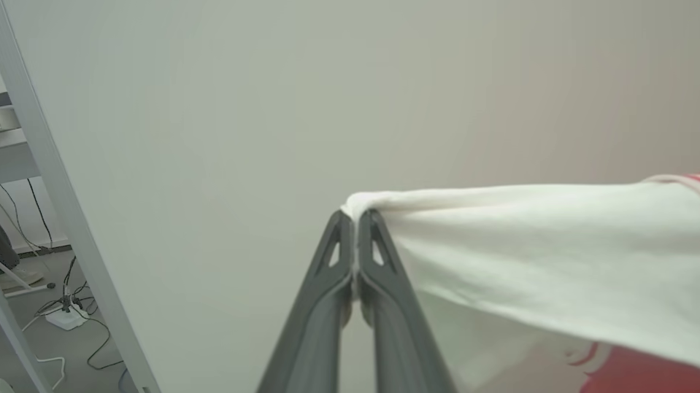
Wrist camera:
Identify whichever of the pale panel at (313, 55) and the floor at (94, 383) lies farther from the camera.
The floor

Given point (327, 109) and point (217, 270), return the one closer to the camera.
Point (327, 109)

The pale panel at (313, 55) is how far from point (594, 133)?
21.1 centimetres

